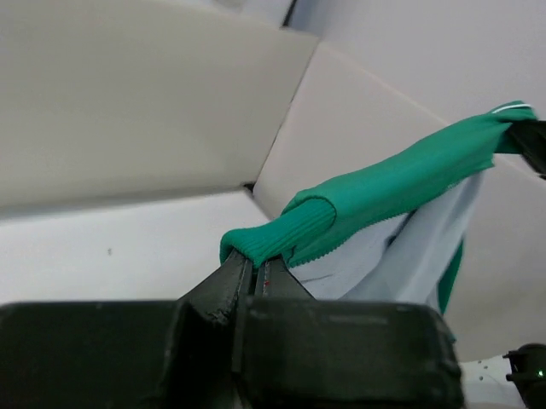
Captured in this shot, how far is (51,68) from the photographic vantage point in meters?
0.62

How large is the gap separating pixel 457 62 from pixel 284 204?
681mm

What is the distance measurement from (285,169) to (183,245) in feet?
1.60

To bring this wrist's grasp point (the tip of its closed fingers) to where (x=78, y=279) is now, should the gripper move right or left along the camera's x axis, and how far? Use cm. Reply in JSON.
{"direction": "left", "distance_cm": 38.6}

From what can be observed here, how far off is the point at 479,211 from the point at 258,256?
31.15 inches

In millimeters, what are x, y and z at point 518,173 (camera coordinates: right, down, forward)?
(506, -71, 685)

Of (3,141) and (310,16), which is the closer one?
(3,141)

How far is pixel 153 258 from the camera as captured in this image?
79.3 cm

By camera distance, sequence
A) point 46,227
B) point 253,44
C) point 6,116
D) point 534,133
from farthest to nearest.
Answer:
point 253,44 → point 46,227 → point 6,116 → point 534,133

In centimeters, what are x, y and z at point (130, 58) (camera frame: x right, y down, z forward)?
(-29.8, -31.2, 69.3)

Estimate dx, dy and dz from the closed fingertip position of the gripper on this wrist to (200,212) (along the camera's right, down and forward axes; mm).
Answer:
(-207, -2, 844)

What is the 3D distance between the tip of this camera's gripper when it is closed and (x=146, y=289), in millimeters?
652

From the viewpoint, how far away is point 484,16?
70.4cm

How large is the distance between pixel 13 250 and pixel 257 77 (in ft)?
2.35

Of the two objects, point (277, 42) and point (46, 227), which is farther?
point (277, 42)

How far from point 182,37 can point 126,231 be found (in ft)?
1.54

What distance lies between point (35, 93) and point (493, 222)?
3.210 ft

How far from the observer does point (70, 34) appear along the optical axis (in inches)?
23.55

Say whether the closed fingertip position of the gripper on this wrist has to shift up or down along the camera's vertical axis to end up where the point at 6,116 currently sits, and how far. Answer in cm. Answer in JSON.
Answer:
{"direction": "up", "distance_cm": 19.1}

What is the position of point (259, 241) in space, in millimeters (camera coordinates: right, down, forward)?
(-5, 12, 121)

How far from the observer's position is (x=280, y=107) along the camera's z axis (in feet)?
3.62

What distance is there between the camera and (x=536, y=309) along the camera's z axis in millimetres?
703

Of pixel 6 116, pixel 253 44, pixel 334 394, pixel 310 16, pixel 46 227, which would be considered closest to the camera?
pixel 334 394

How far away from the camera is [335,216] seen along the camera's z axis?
0.14 m

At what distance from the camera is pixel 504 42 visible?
0.69m

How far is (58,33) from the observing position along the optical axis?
588 mm

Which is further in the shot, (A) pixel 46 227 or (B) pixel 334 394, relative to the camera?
(A) pixel 46 227
